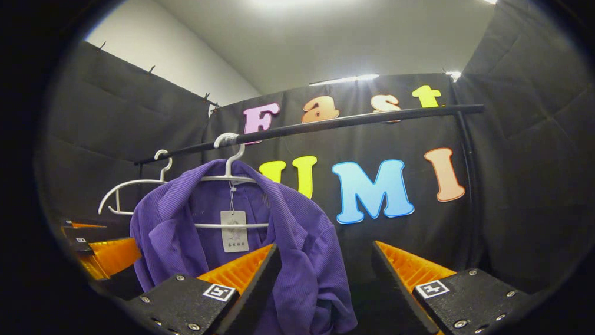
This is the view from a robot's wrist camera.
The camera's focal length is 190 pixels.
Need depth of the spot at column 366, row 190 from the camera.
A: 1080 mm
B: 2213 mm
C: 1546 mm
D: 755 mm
D: 755 mm
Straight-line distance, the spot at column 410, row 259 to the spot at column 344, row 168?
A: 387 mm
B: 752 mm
B: 752 mm
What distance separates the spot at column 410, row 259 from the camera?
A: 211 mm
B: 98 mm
B: 98 mm
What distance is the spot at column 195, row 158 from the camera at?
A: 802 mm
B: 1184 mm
B: 1184 mm
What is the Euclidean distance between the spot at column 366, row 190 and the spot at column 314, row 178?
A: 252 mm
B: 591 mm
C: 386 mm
A: 252 mm
